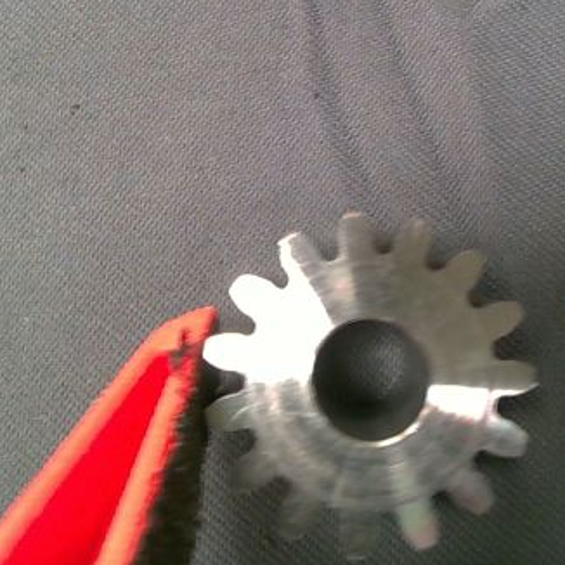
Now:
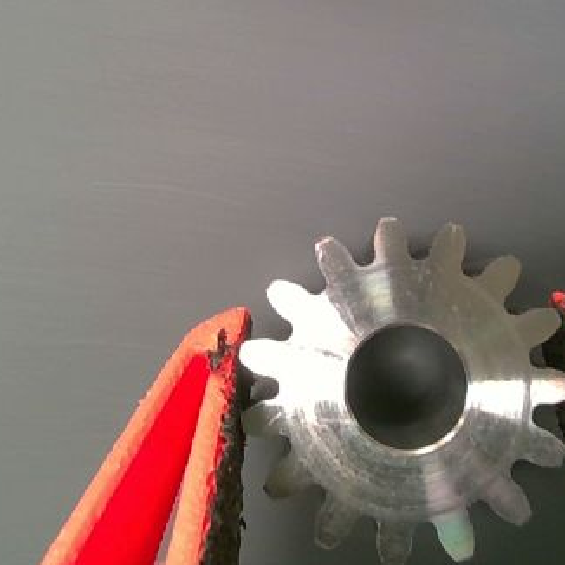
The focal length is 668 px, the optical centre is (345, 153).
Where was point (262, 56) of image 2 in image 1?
out of view
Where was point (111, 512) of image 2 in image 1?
on the gripper
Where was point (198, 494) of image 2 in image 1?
on the gripper
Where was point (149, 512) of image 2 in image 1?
on the gripper
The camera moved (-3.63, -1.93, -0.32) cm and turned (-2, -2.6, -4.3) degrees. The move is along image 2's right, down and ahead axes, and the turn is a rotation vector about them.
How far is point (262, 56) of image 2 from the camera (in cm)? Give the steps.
In image 1: out of view, so can't triangulate
Depth ≈ 12.1 cm
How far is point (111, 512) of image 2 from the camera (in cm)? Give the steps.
In image 1: it moves with the camera, so can't triangulate
Depth ≈ 6.2 cm
